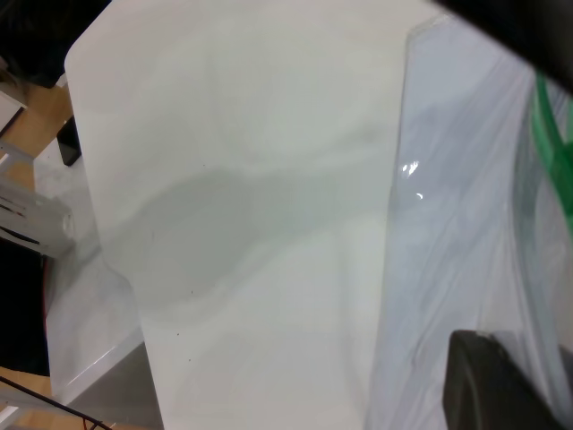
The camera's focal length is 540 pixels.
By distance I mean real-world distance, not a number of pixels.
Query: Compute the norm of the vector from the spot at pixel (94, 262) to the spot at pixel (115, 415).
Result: About 294 mm.
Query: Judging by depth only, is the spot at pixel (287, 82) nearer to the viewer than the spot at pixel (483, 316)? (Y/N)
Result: N
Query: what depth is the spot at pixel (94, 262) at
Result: Roughly 1074 mm from the viewpoint.
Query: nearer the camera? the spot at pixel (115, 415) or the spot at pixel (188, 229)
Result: Looks like the spot at pixel (188, 229).
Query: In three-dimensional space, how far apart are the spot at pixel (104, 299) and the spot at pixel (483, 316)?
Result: The distance is about 850 mm.
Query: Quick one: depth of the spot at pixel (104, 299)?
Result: Around 1006 mm.
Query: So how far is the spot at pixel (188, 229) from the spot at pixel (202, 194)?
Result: approx 32 mm
